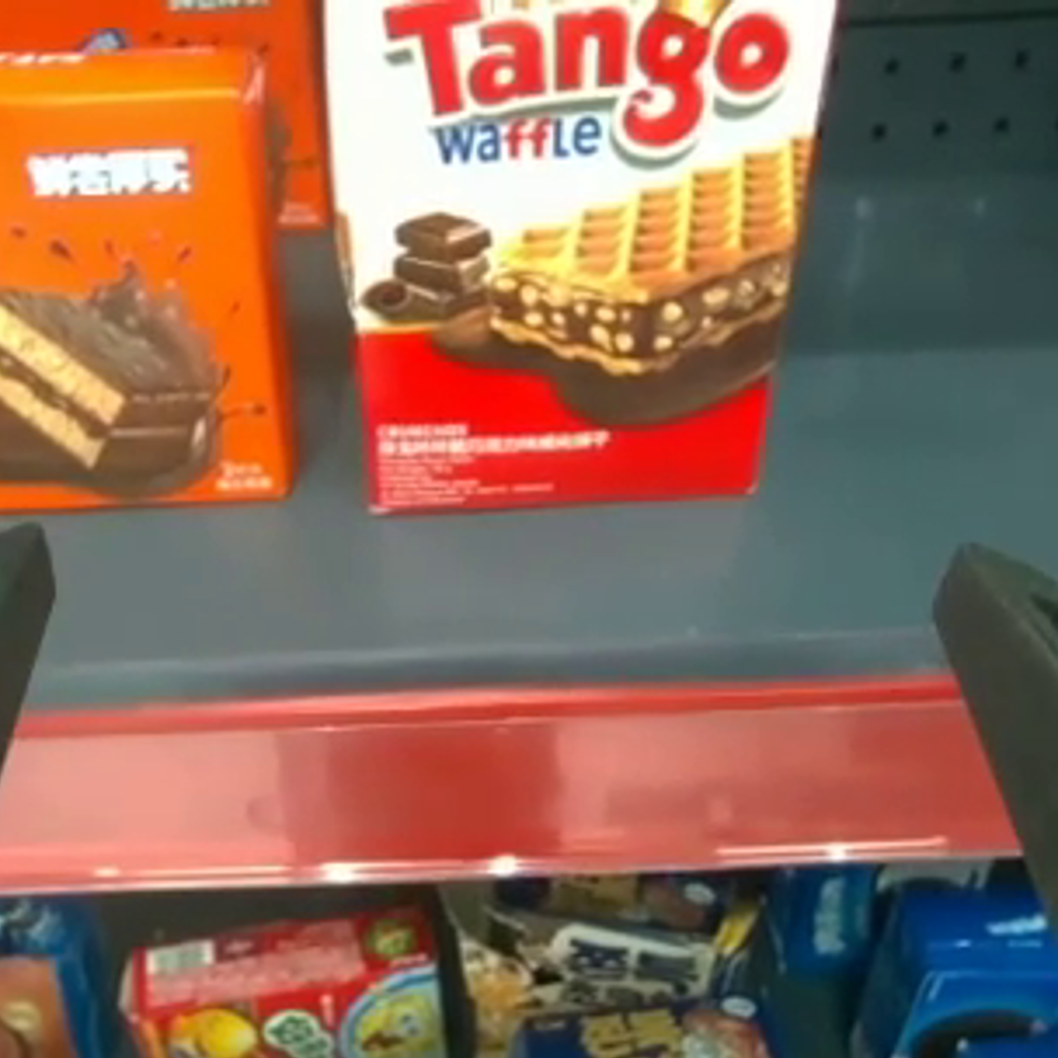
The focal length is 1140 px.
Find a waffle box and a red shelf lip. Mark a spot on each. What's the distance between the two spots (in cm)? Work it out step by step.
Waffle box: pixel (569, 133), depth ≈ 22.8 cm
Red shelf lip: pixel (461, 781), depth ≈ 24.3 cm
Gap across the image ≈ 13.3 cm
Depth gap = 24.3 - 22.8 = 1.5 cm
Straight-line distance = √(gap across the image² + depth gap²) = √(13.3² + 1.5²) = 13.4 cm
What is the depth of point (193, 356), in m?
0.261
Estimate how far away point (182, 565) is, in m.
0.271
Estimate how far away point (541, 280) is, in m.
0.247
